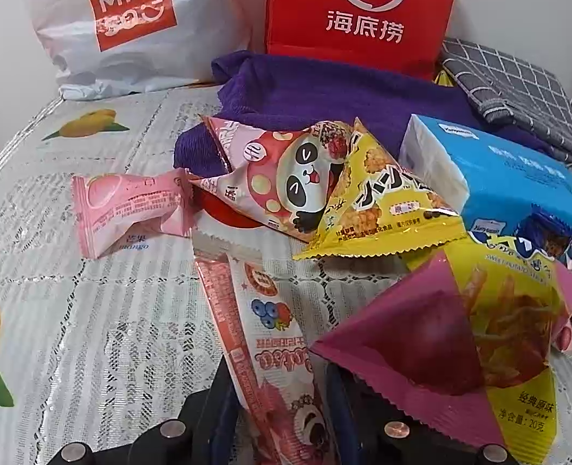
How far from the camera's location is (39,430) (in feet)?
0.28

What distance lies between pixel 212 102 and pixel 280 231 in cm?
19.7

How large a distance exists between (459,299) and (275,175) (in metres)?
0.10

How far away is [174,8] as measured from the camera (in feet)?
0.92

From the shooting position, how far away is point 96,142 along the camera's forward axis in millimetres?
245

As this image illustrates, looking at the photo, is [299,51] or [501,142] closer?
[501,142]

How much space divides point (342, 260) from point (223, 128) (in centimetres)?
9.6

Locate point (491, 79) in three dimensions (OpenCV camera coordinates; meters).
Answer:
(0.308, -0.248, 0.401)

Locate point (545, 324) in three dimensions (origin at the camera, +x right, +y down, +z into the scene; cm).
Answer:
(8.8, 2.7, 8.4)

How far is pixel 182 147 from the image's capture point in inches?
7.93

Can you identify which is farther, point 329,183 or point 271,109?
point 271,109

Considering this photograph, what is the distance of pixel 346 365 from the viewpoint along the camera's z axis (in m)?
0.09

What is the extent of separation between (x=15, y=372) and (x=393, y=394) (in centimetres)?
15.4

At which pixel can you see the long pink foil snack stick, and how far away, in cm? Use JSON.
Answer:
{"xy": [275, 394], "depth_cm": 8.3}

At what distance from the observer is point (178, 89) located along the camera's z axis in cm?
34.3

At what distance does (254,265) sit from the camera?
11.1 centimetres

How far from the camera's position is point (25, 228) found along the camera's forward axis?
6.49 inches
